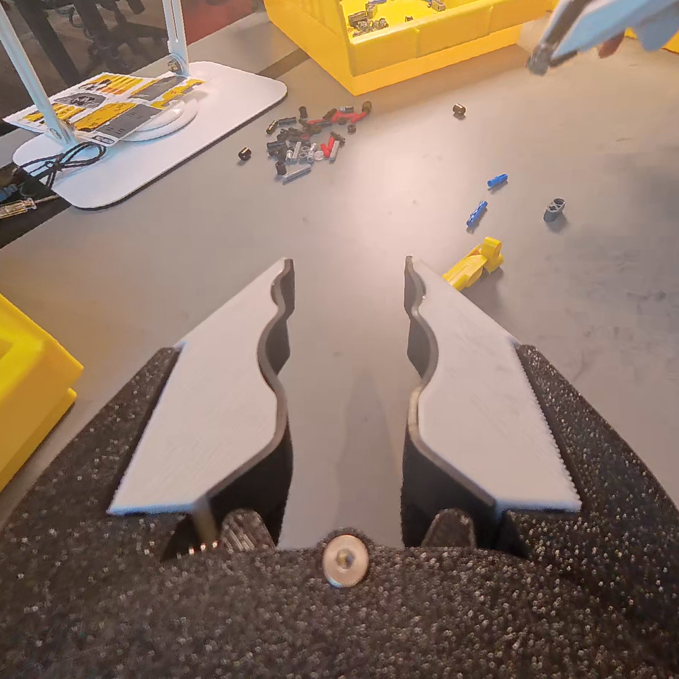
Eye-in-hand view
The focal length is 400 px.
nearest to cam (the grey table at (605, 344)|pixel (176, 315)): The grey table at (605, 344).
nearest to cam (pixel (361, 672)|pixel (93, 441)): Pixel (361, 672).
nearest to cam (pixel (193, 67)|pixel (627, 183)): Pixel (627, 183).
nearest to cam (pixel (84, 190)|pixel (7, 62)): Pixel (84, 190).
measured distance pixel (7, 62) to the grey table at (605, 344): 365 cm.
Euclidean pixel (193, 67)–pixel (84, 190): 22 cm.
